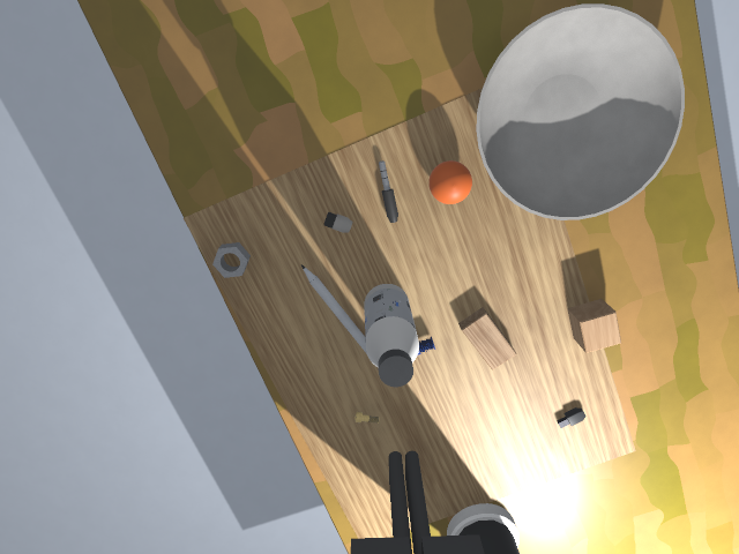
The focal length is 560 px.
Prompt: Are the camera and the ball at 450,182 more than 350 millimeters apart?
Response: Yes

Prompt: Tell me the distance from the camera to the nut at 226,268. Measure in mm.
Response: 594

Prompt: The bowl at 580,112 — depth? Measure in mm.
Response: 556

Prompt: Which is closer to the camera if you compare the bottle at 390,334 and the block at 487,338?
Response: bottle

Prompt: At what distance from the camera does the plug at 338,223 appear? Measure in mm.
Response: 576

